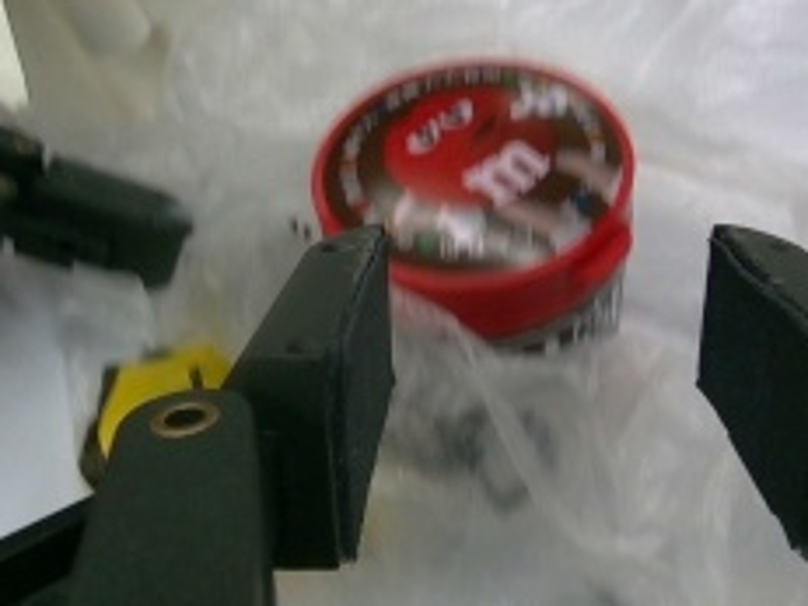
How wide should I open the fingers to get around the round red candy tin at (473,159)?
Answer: ~0.061 metres
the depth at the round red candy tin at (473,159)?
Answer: ~0.148 metres
